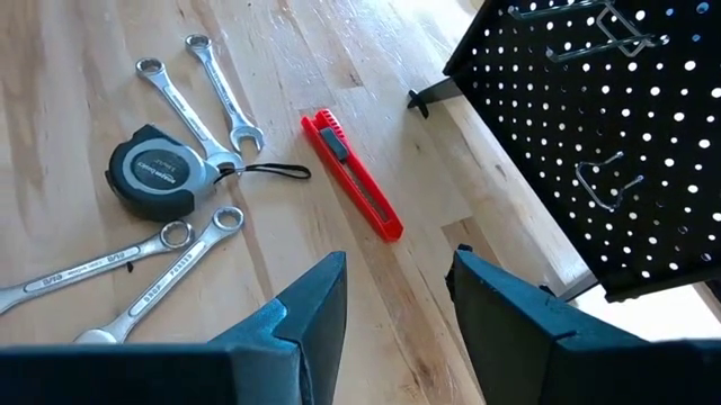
Toward the tape measure at (161,178), the wrench at (110,333) must move in the image in this vertical direction: up.
Horizontally, the gripper falls on this side of the wrench at (110,333) in the photo: right
With respect to the tape measure at (161,178), the fingertips show up on the right side of the frame.
